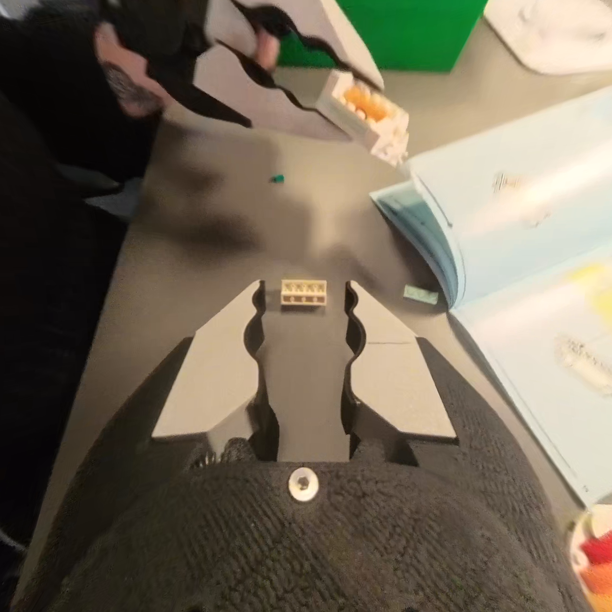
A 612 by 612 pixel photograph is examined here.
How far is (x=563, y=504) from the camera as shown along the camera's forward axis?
142 mm

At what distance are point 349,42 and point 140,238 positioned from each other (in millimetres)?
196

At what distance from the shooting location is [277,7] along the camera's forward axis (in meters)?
0.131

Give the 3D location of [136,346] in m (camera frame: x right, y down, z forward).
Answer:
(-0.118, 0.028, 0.178)

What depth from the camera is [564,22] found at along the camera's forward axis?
0.333 meters

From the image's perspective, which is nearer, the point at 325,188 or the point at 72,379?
the point at 72,379

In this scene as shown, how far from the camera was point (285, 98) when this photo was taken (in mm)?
148

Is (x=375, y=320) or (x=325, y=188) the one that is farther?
(x=325, y=188)

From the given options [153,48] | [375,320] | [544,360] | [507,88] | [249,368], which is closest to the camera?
[249,368]

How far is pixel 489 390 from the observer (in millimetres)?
165

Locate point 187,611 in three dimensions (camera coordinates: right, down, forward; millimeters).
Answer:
(-17, 44, 37)

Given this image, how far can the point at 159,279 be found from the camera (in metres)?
0.199

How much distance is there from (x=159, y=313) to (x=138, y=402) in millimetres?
134

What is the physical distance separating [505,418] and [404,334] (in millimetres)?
124

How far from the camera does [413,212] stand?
196 mm

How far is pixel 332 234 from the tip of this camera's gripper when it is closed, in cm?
8.0

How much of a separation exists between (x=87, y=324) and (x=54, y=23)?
0.243 metres

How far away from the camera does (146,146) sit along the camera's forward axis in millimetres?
272

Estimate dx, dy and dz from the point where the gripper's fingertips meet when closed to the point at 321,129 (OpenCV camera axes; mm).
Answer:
(10, -93, 1)

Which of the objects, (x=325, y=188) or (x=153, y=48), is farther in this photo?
(x=325, y=188)

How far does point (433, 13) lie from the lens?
254 millimetres

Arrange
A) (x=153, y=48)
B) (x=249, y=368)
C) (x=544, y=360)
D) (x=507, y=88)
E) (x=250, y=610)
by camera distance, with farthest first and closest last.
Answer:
(x=507, y=88) > (x=544, y=360) > (x=153, y=48) > (x=249, y=368) > (x=250, y=610)

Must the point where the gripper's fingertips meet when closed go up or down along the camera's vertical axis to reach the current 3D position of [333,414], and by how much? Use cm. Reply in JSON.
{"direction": "down", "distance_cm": 8.1}

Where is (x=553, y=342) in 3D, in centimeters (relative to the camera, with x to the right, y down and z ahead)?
(16.9, 2.5, 17.5)

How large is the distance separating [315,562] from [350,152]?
0.945 feet

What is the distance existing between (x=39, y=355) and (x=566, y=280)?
0.369m

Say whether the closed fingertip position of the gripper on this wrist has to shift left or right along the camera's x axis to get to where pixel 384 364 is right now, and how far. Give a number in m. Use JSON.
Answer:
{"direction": "right", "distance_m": 0.025}
